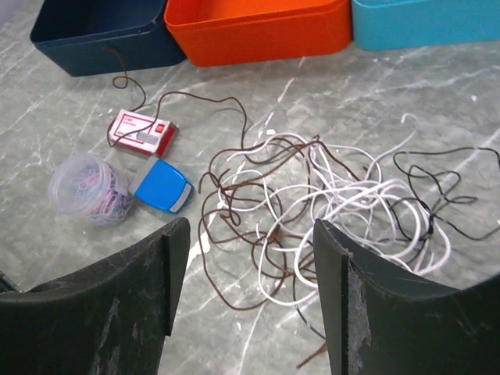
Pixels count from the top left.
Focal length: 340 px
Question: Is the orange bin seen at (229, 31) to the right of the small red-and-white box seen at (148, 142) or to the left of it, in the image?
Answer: right

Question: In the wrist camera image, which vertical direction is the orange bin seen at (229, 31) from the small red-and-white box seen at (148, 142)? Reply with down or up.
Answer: up

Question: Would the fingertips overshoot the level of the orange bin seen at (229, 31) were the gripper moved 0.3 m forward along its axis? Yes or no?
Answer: yes

